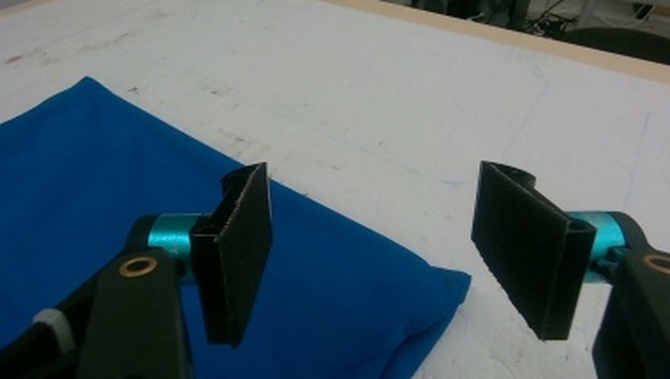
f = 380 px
> Range to the cloth @ column 67, row 175? A rough figure will do.
0.25 meters
> So which is further, pixel column 11, row 53 or pixel column 143, row 245?
Pixel column 11, row 53
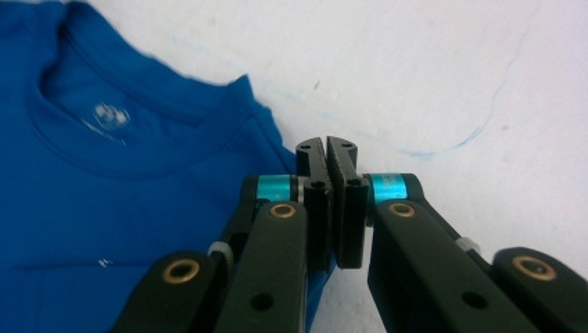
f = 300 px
> Range to the collar @ column 104, row 115? A rough figure will do.
0.14 meters
> So which is further, pixel column 81, row 294 or pixel column 289, row 117?
Pixel column 289, row 117
